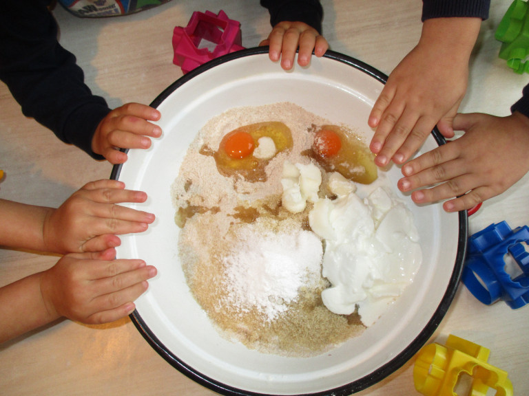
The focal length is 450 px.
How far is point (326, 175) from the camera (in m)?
0.54
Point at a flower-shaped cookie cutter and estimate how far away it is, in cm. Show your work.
Position in the image: (205, 39)
Edge pixels: (173, 58), (239, 23)
Apparent span = √((239 − 173)² + (58 − 23)²) = 75 px
True span ≈ 9.1 cm
Depth = focal length × true span ÷ apparent span = 450 × 9.1 ÷ 75 = 54.6 cm
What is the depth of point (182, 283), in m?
0.52
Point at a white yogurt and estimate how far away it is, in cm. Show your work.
Position in the image: (357, 242)
Edge pixels: (297, 163), (395, 298)
Apparent span = √((395 − 297)² + (298 − 163)²) = 167 px
True span ≈ 18.7 cm
Depth = focal length × true span ÷ apparent span = 450 × 18.7 ÷ 167 = 50.4 cm
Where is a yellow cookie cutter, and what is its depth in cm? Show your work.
Position in the image: (454, 364)
Edge pixels: (415, 364), (510, 380)
Apparent span = √((510 − 415)² + (380 − 364)²) = 96 px
True span ≈ 10.2 cm
Depth = focal length × true span ÷ apparent span = 450 × 10.2 ÷ 96 = 47.8 cm
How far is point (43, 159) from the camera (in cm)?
57.5
